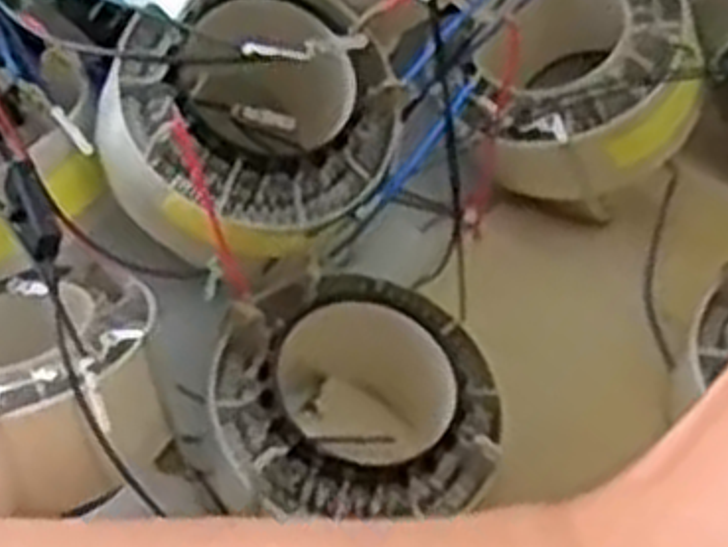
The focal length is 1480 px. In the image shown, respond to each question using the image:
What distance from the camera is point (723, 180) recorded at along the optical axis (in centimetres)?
41.3

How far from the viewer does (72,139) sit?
1.141ft

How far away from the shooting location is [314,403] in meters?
0.374

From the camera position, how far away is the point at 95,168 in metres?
0.351

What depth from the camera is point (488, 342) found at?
0.396m

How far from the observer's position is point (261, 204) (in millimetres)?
333

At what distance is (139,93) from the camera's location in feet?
1.075
